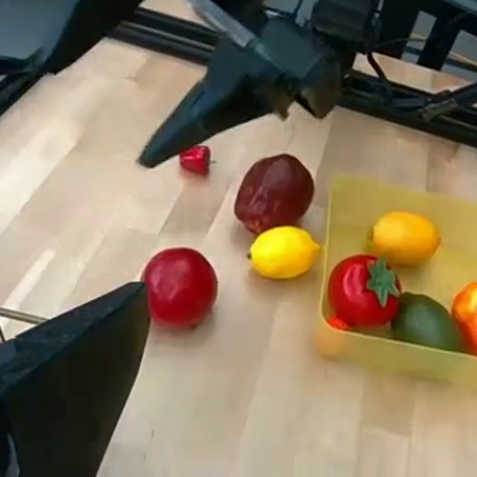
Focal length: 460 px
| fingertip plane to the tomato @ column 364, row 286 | 27.0 cm |
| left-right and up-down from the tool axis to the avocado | 12.3 cm to the right; 17.2 cm down |
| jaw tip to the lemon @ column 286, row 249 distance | 33.6 cm |
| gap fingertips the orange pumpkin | 37.6 cm |
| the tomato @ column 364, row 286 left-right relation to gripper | right |
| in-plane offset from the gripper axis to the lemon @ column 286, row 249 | 0.1 cm to the left; 11.9 cm down |
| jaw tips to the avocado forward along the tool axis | 26.3 cm |
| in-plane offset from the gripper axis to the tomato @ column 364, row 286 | 6.8 cm to the right; 13.6 cm down |
